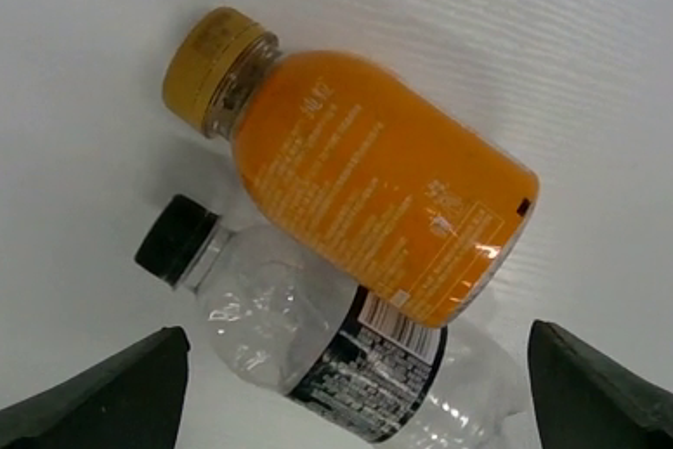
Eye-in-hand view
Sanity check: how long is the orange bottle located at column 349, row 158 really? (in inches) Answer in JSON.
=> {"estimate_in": 4.5}
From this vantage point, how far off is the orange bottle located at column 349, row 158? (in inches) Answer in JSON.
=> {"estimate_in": 7.8}
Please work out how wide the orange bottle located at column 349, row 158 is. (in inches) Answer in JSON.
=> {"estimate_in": 2.3}
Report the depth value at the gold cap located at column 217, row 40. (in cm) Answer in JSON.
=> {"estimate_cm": 20.8}
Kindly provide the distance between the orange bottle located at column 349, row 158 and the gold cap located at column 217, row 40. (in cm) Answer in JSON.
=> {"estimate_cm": 5.6}
